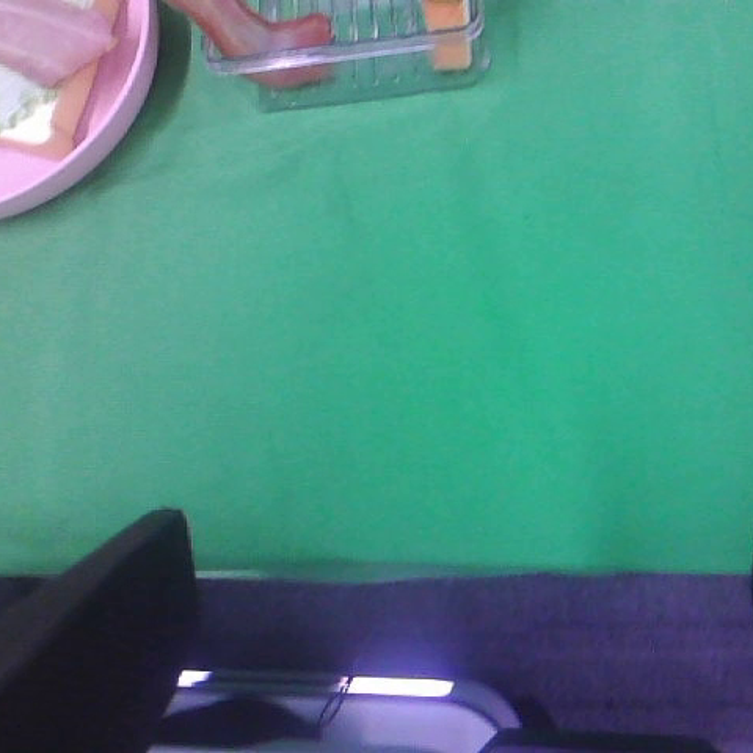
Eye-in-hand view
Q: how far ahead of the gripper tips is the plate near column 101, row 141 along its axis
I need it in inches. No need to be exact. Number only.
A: 12
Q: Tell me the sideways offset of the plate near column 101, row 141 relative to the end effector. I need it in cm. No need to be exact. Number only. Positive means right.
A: -17
